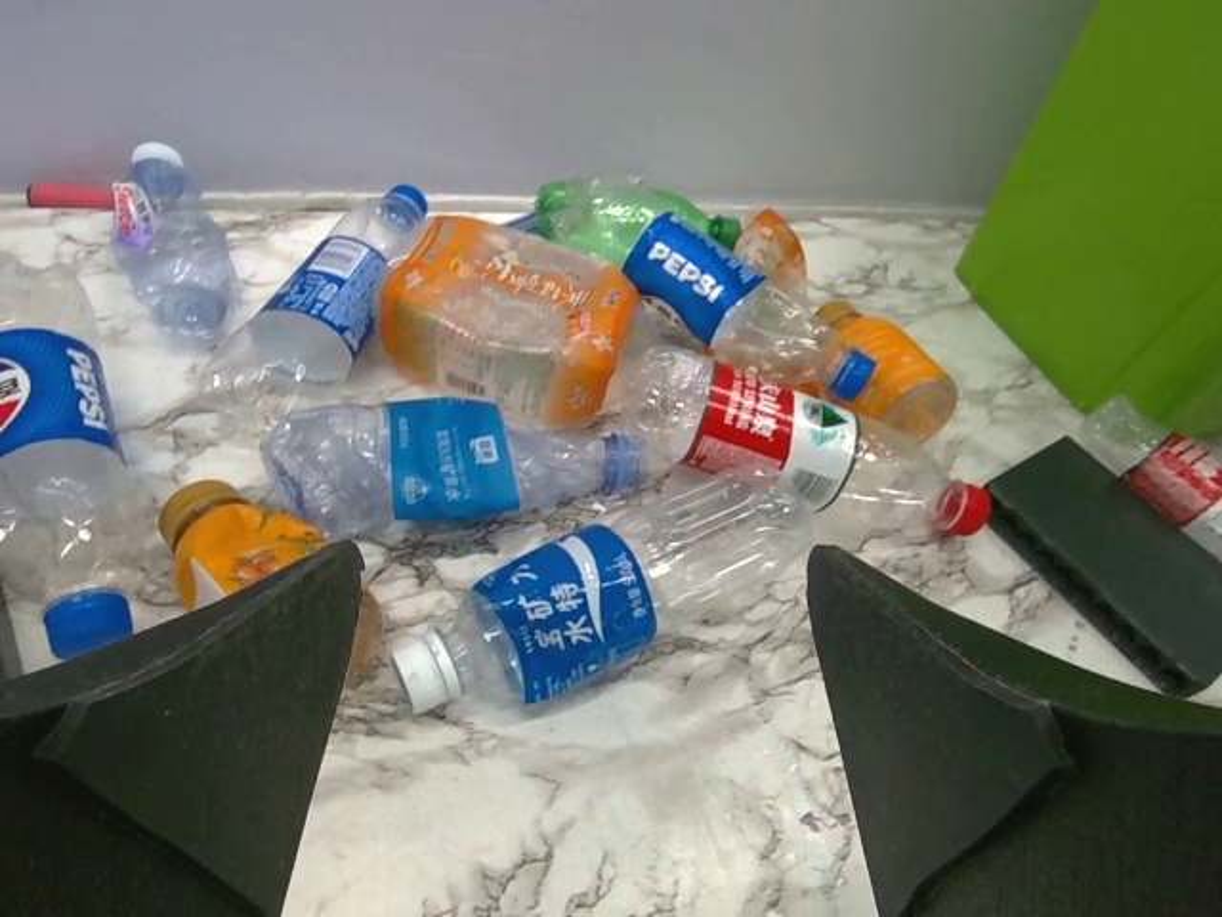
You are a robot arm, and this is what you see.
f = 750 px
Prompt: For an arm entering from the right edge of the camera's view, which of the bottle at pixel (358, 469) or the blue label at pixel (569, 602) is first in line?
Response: the blue label

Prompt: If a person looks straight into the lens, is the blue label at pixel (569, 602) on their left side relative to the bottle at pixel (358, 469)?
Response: yes

